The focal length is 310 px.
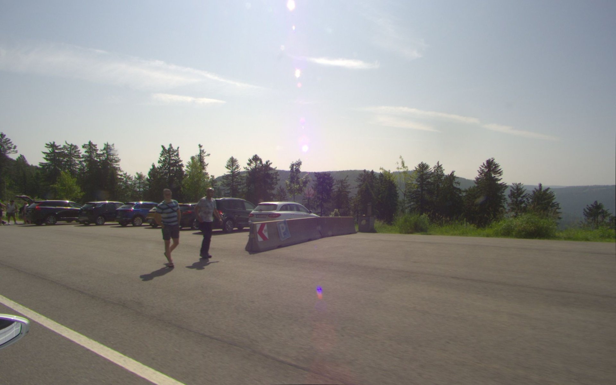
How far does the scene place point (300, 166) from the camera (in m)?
21.0

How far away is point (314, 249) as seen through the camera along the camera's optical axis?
9.46 meters

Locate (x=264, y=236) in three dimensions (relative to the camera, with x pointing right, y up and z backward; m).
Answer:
(-1.34, -1.11, -9.58)

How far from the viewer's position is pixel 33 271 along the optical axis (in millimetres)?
6751

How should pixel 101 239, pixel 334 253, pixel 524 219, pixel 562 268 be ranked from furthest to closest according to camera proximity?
pixel 524 219 > pixel 101 239 > pixel 334 253 > pixel 562 268

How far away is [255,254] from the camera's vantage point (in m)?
8.80

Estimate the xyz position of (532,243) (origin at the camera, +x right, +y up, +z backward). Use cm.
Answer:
(811, -157, -1138)

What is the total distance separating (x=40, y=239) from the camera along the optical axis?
12.2 metres

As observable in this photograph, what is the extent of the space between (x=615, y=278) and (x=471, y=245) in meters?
4.38

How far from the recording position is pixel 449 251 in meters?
9.30

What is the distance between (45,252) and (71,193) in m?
26.4

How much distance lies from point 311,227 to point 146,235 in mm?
7550

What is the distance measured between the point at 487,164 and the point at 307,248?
8086 cm

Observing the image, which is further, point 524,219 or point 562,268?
point 524,219

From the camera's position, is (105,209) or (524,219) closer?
(524,219)

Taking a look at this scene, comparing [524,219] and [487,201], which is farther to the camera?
[487,201]

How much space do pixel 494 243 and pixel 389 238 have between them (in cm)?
375

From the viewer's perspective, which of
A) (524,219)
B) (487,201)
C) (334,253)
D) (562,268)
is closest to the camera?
(562,268)

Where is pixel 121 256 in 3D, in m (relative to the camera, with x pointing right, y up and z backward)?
(-5.05, -1.51, -8.51)

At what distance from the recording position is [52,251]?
30.7ft

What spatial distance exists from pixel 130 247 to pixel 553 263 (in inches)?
464

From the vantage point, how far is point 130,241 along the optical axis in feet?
37.8

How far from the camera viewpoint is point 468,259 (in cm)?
804
